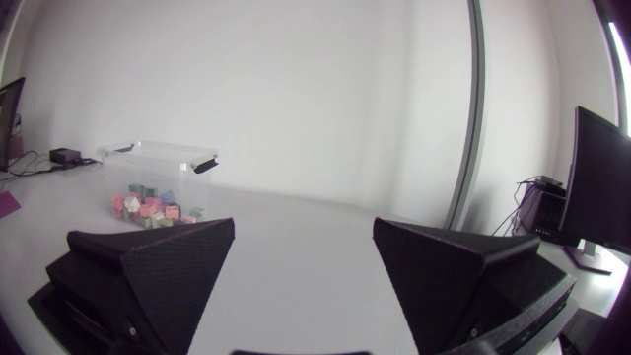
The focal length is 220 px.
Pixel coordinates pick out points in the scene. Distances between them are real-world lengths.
Pixel column 389, row 167 and pixel column 395, row 42 sit about 0.486m from each other.
The segment joining pixel column 332, row 70 and pixel column 288, row 94 has a length of 0.178m.
Pixel column 176, row 205 lies at a distance from pixel column 367, row 25 of about 0.839m.
The distance from the camera to pixel column 332, row 70 comes out to 0.736m.
In this photo, of pixel column 389, row 167 and pixel column 176, row 205, the more distant one is pixel column 389, row 167.
The depth of pixel column 367, row 25 is 0.702m.
From where the picture was taken, pixel column 267, row 78 is about 0.733m away.
